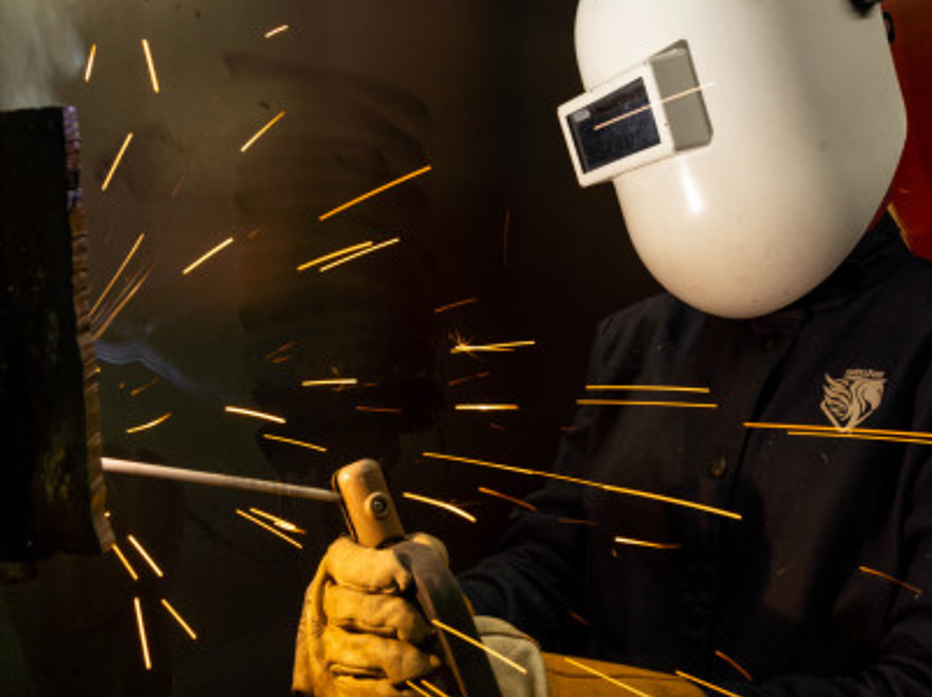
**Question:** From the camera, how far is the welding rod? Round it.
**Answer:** 75 cm

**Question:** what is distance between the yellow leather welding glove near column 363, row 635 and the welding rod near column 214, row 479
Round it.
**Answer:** 16 cm

